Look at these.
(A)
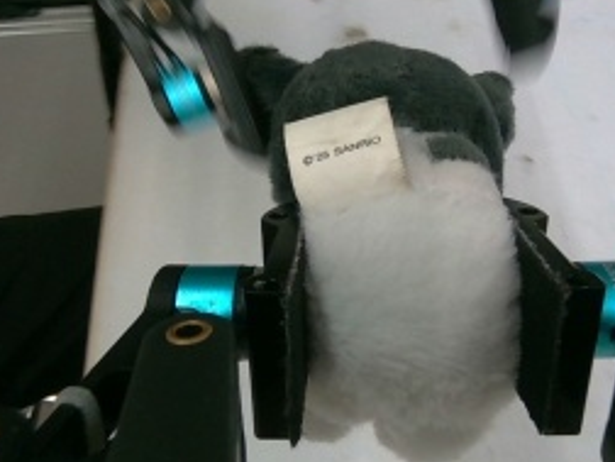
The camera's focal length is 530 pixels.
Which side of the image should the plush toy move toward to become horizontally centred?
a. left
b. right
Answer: a
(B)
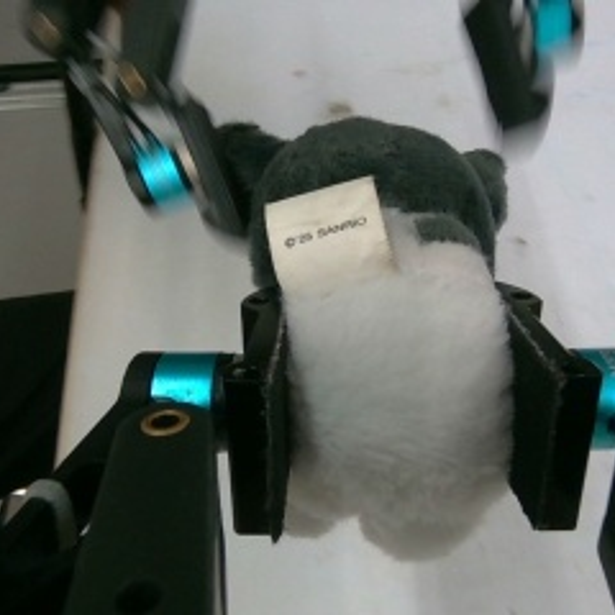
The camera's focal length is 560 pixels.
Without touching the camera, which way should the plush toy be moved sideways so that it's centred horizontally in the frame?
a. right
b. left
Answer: b
